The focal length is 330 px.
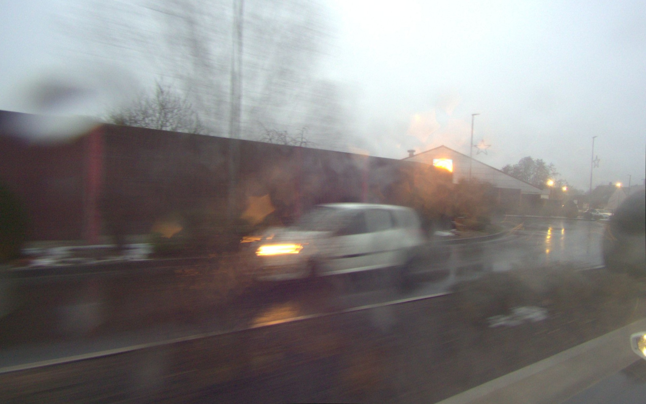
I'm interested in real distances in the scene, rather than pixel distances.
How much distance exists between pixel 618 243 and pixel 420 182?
30.1 feet

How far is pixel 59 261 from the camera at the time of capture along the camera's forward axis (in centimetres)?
669

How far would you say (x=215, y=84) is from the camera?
205 cm

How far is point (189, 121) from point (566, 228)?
4412 centimetres

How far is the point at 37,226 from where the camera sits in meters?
8.20

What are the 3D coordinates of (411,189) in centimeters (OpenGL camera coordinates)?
(338, 57, -1296)

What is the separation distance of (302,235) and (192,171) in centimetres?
102

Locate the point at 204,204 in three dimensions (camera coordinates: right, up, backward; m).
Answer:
(-0.76, 0.00, -2.09)

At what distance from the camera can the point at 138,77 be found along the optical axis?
2005 millimetres

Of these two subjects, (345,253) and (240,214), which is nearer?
(240,214)

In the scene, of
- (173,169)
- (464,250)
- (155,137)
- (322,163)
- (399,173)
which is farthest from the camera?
(464,250)

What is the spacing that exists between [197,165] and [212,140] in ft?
0.60

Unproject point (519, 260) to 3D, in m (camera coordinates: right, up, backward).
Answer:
(3.34, -0.92, -5.69)

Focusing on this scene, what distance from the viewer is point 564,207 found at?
36180mm

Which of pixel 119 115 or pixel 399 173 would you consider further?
pixel 399 173

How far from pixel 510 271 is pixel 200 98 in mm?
4733

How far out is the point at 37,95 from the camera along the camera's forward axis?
810 centimetres

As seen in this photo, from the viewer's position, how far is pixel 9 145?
789cm

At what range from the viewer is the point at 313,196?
232cm

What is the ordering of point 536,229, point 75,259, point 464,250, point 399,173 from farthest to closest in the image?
point 536,229, point 464,250, point 399,173, point 75,259

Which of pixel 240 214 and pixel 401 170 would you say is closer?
pixel 240 214

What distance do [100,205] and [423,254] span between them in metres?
6.47

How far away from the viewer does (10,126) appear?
787 cm
